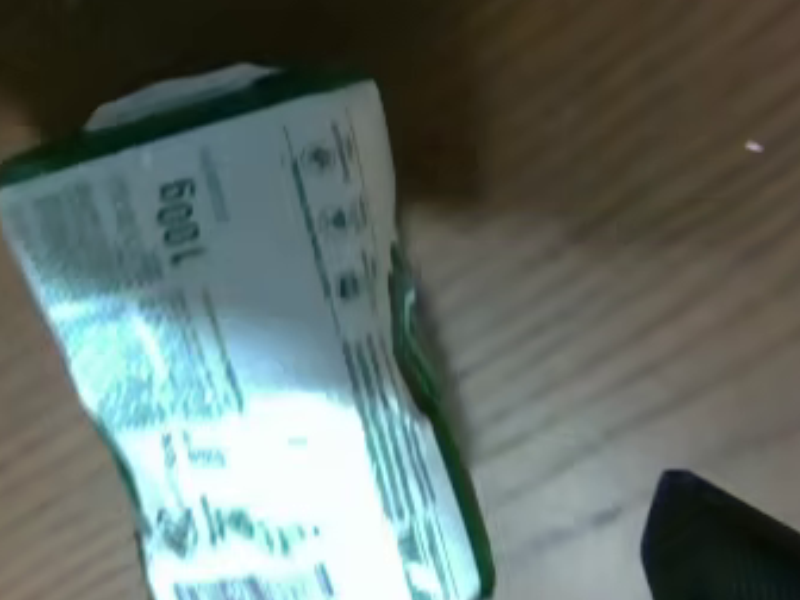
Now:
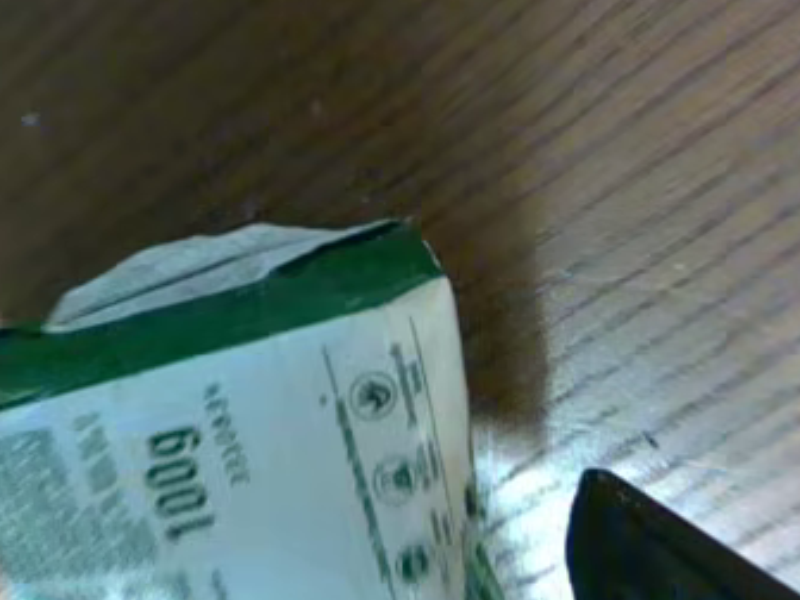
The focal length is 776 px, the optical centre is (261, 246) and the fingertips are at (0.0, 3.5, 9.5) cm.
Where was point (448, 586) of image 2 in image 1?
[375, 310]
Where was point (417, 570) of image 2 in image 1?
[351, 291]
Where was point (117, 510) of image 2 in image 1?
[135, 243]
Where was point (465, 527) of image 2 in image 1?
[391, 273]
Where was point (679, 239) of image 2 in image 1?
[571, 86]
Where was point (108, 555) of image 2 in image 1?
[128, 278]
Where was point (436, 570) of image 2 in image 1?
[365, 295]
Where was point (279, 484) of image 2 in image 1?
[251, 223]
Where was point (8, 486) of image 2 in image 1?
[58, 229]
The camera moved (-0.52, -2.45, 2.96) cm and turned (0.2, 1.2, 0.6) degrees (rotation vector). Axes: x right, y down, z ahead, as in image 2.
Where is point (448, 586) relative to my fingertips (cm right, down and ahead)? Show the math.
In image 1: (375, 310)
Lens distortion: small
Without the rotation = (375, 310) rotated by (-0.2, -1.2, -0.6) degrees = (359, 311)
Parallax in y = 311 − 586 = -275 px
Pixels from centre = 311 − 246 = 65 px
Depth = (focal length × move down − pixels from centre × move ahead) / parallax = (776 × (-2.45) − 65 × 2.96) / (-275) = (-1901.2 − 192.4) / (-275) = -2093.6 / (-275) = 7.6 cm
Right of the camera = (x − centre x) × depth / focal length = (448 − 261) × 7.6 / 776 = 1.8 cm
Down from the camera = (y − centre y) × depth / focal length = (586 − 246) × 7.6 / 776 = 3.3 cm
Offset = (right, down, depth) − fingertips = (1.8, 3.3, 7.6) − (0.0, 3.5, 9.5) = (1.8, -0.2, -1.9) cm
Would the fingertips close on that exact spot? yes
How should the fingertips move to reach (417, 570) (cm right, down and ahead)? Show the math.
In image 1: (351, 291)
Lens distortion: small
Without the rotation = (351, 291) rotated by (-0.2, -1.2, -0.6) degrees = (335, 293)
Parallax in y = 293 − 570 = -277 px
Pixels from centre = 293 − 246 = 47 px
Depth = (focal length × move down − pixels from centre × move ahead) / parallax = (776 × (-2.45) − 47 × 2.96) / (-277) = (-1901.2 − 139.12) / (-277) = -2040.32 / (-277) = 7.4 cm
Right of the camera = (x − centre x) × depth / focal length = (417 − 261) × 7.4 / 776 = 1.5 cm
Down from the camera = (y − centre y) × depth / focal length = (570 − 246) × 7.4 / 776 = 3.1 cm
Offset = (right, down, depth) − fingertips = (1.5, 3.1, 7.4) − (0.0, 3.5, 9.5) = (1.5, -0.4, -2.1) cm
Would the fingertips close on that exact spot? maybe
